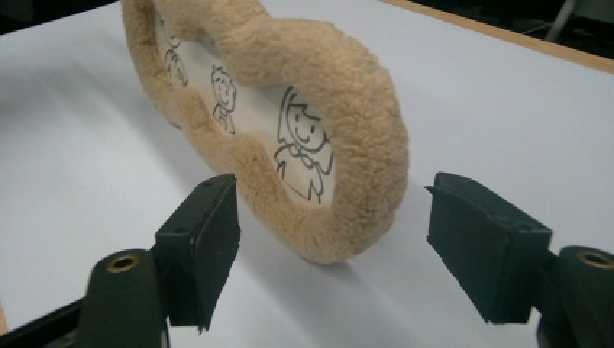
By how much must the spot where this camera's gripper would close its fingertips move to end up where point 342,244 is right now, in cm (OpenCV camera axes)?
(0.8, 2.7, 3.9)

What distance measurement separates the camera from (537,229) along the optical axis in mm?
67

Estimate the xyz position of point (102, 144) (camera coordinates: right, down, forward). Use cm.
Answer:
(-18.1, -2.6, 27.7)

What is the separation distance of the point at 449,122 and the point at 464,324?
17.5 cm

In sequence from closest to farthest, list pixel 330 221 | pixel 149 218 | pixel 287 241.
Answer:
pixel 330 221, pixel 287 241, pixel 149 218

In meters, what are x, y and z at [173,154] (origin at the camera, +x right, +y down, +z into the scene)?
(-0.113, -0.016, 0.267)

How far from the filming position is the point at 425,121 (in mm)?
286

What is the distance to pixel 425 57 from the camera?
0.358 meters

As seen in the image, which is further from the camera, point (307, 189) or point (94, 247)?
point (94, 247)

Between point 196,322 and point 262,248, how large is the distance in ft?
0.459

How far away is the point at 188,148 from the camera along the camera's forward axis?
271mm

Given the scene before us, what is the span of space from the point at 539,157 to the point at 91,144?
1.248 ft

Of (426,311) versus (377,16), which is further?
(377,16)

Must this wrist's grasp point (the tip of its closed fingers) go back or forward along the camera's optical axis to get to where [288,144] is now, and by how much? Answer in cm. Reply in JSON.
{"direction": "forward", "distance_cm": 5.3}

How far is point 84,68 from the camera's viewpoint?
358 millimetres

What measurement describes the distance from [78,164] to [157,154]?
2.54 inches

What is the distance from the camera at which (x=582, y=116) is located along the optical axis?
0.935ft

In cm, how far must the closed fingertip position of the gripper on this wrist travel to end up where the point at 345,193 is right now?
2.4

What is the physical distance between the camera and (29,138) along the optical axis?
11.21 inches

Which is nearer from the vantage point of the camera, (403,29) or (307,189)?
(307,189)

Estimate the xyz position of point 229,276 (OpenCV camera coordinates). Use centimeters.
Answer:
(-4.8, 6.4, 19.7)

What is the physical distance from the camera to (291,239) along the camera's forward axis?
0.180m

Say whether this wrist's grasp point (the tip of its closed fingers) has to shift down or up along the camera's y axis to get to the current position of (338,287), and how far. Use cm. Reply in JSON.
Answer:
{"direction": "down", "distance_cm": 6.3}

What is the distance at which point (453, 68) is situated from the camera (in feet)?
1.117

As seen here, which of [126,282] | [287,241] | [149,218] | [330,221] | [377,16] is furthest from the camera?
[377,16]

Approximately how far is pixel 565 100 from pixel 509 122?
0.239 ft
